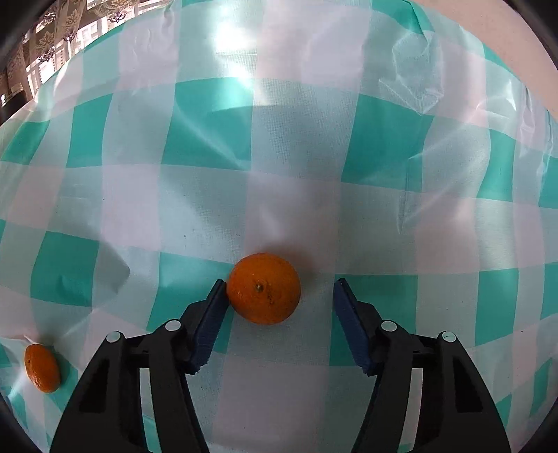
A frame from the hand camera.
When you look at this photo, can you tell me which of the two, point x=375, y=380 or point x=411, y=153, is positioned farther away from the camera that took it?
Point x=411, y=153 sits farther back.
When you look at this photo, can you tell me which of the two, point x=296, y=242 or point x=248, y=263, is positioned farther away from the camera that took it?
Point x=296, y=242 sits farther back.
When you look at this photo, can you tell me which of the two, point x=266, y=293 or point x=152, y=230, is positioned farther away from the camera that took it?
Point x=152, y=230 sits farther back.
How far apart, point to point, are point x=152, y=230 and point x=248, y=263? A rough figure will do.
That's roughly 7 cm.
the camera and point x=159, y=304 less than 20 cm apart? (yes/no)
Yes.
Point x=266, y=293 from point x=159, y=304, distance? A rough figure will do.
They're about 8 cm apart.
